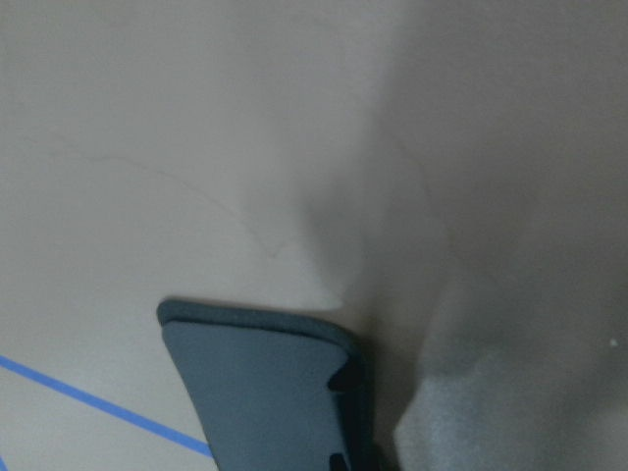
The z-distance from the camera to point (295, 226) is 142 mm.
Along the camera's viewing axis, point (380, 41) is 106 mm out.
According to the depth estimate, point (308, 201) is 136 mm from the camera.
